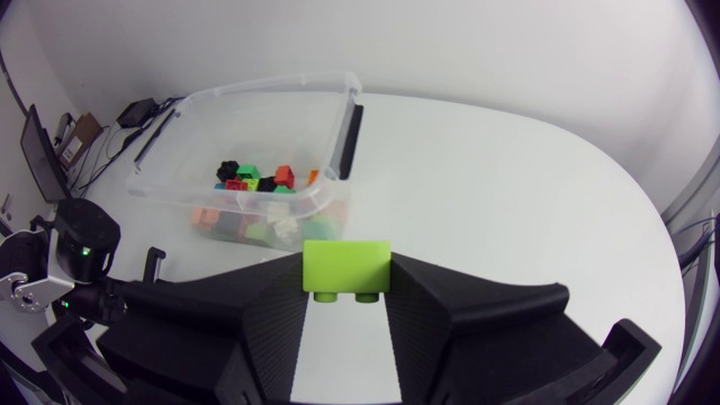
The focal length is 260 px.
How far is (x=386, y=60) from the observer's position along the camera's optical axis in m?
0.481

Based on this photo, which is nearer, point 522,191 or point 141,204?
point 522,191

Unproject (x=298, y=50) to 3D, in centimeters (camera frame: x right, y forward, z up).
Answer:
(-11.7, 51.5, 31.9)

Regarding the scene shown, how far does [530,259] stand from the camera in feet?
0.919

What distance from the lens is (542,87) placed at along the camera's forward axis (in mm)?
387

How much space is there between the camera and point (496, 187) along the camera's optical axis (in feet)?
1.171

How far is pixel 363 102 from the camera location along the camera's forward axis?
0.528 metres

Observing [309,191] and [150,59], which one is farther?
[150,59]

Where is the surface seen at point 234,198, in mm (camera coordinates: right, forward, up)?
(-91, 187, -7)

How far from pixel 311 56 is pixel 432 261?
49.1cm

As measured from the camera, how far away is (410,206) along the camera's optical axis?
0.363m

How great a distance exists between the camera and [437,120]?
0.464 metres

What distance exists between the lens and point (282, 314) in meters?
0.065

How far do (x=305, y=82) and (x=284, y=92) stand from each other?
0.035 meters

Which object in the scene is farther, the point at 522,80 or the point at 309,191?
the point at 522,80

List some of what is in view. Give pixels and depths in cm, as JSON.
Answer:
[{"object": "lime green brick", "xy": [345, 261], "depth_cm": 8.8}]

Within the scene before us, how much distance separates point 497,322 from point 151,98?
113.6 cm

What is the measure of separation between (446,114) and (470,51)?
142 mm
